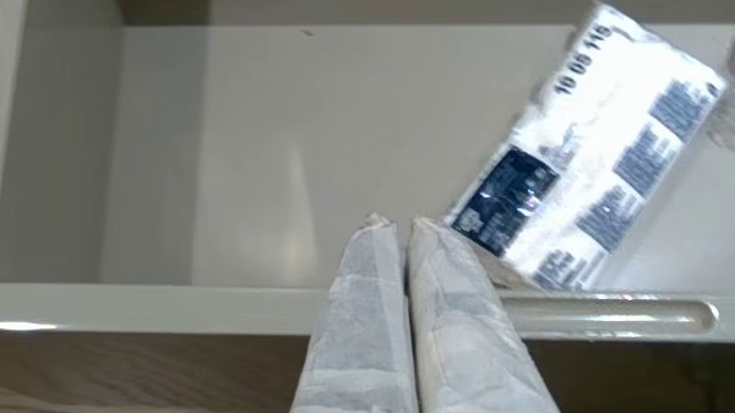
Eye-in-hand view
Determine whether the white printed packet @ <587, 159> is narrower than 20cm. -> yes
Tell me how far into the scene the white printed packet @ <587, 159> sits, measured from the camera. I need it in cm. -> about 48.2cm
